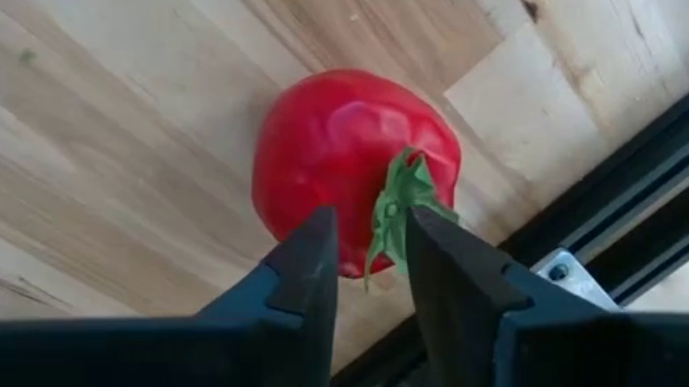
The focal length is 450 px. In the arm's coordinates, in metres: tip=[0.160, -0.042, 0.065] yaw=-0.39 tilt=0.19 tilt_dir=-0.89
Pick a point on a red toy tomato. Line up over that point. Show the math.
Red toy tomato: pixel (350, 174)
Spot straight below the gripper: (362, 181)
Gap right in the image ≈ -0.003 m
Gap up in the image ≈ 0.002 m
Image right, in the arm's axes = (cos(yaw), sin(yaw)) = (cos(-0.39), sin(-0.39)) = (0.925, -0.380)
Image up, in the arm's axes = (-sin(yaw), cos(yaw)) = (0.380, 0.925)
Move = gap right × image right + gap up × image up = -0.003 × (0.925, -0.380) + 0.002 × (0.380, 0.925) = (-0.002, 0.003) m
Goal = tip + move = (0.160, -0.042) + (-0.002, 0.003) = (0.158, -0.039) m
Distance to move = √((-0.002)² + 0.003²) = 0.004 m
Lined up already (within 0.02 m)? 0.004 < 0.02, so yes
